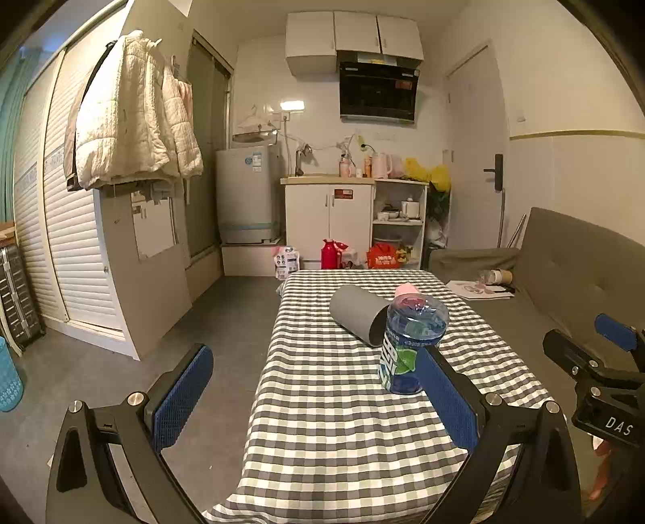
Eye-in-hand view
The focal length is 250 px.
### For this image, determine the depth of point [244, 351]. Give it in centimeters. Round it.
Around 113 cm.

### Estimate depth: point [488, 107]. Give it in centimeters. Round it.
Around 114 cm.

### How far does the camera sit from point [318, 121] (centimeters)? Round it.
Around 206 cm.

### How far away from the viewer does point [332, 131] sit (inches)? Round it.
Around 82 in.

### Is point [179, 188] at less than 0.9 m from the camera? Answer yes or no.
No.

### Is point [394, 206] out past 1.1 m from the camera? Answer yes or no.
Yes.

